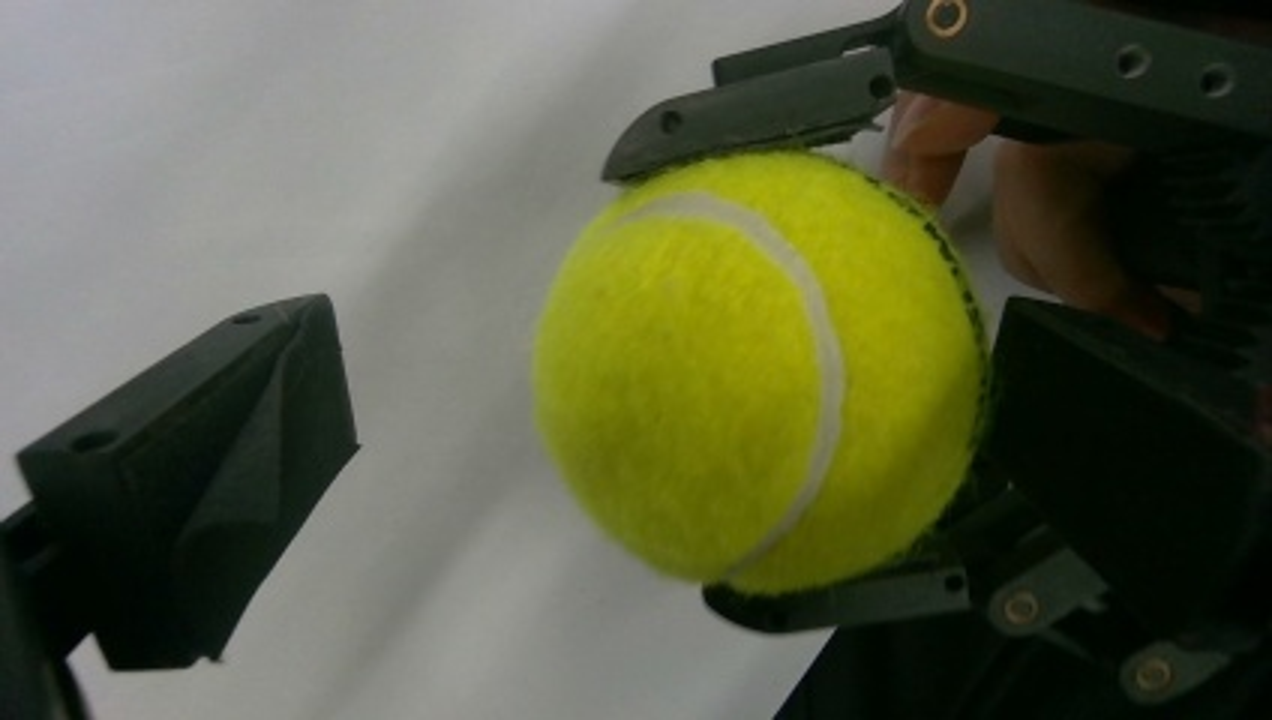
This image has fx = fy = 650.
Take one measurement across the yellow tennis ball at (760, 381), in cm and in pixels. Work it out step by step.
Real size ≈ 6.3 cm
Opposite edges: (760, 154), (760, 592)
Size in pixels = 592 - 154 = 438 px
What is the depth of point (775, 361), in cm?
8.0
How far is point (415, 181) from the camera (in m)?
0.160
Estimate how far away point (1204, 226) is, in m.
0.102
